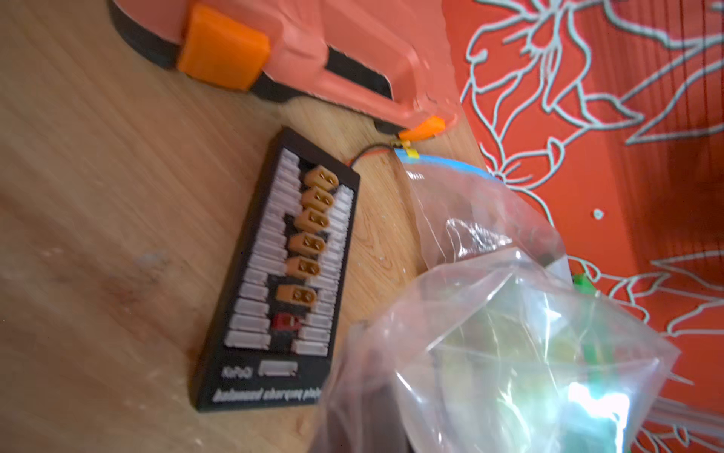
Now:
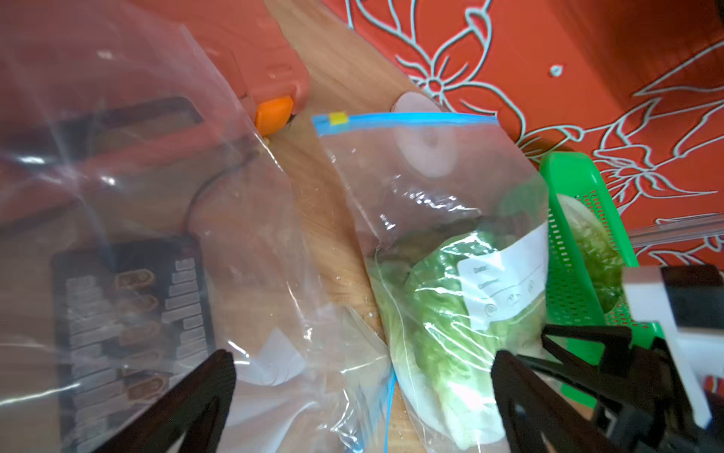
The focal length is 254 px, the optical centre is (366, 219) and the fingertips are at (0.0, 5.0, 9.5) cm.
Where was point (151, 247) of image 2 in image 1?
[334, 164]
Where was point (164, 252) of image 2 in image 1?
[341, 174]
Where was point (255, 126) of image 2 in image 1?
[415, 128]
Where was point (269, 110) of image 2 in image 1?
[431, 123]
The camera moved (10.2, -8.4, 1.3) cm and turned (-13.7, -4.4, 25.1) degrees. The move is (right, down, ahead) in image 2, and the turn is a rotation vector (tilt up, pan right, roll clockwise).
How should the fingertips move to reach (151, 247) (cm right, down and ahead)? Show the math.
Same point in image 1: (334, 164)
Lens distortion: small
With the camera's turn undone = (334, 164) rotated by (13.7, 4.4, -25.1) degrees = (316, 115)
Disparity in x = 316 − 151 = 165 px
Pixels from centre = 316 − 366 = -50 px
Depth = (focal length × move right − pixels from centre × move ahead) ÷ disparity = (254 × 10.2 − (-50) × 1.3) ÷ 165 = (2590.8 − (-65)) ÷ 165 = 2655.8 ÷ 165 = 16.1 cm
Right of the camera = (x − centre x) × depth ÷ focal length = (151 − 366) × 16.1 ÷ 254 = -13.6 cm
Down from the camera = (y − centre y) × depth ÷ focal length = (247 − 219) × 16.1 ÷ 254 = 1.8 cm
From the fingertips = (right, down, depth) − fingertips = (-13.6, 1.8, 16.1) − (0.0, 5.0, 9.5) = (-13.6, -3.2, 6.6) cm
Between the fingers? no
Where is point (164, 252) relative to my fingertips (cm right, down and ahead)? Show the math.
Same point in image 1: (341, 174)
Lens distortion: small
With the camera's turn undone = (341, 174) rotated by (13.7, 4.4, -25.1) degrees = (328, 122)
Disparity in x = 328 − 164 = 164 px
Pixels from centre = 328 − 366 = -38 px
Depth = (focal length × move right − pixels from centre × move ahead) ÷ disparity = (254 × 10.2 − (-38) × 1.3) ÷ 164 = (2590.8 − (-49.4)) ÷ 164 = 2640.2 ÷ 164 = 16.1 cm
Right of the camera = (x − centre x) × depth ÷ focal length = (164 − 366) × 16.1 ÷ 254 = -12.8 cm
Down from the camera = (y − centre y) × depth ÷ focal length = (252 − 219) × 16.1 ÷ 254 = 2.1 cm
From the fingertips = (right, down, depth) − fingertips = (-12.8, 2.1, 16.1) − (0.0, 5.0, 9.5) = (-12.8, -2.9, 6.6) cm
Between the fingers? no
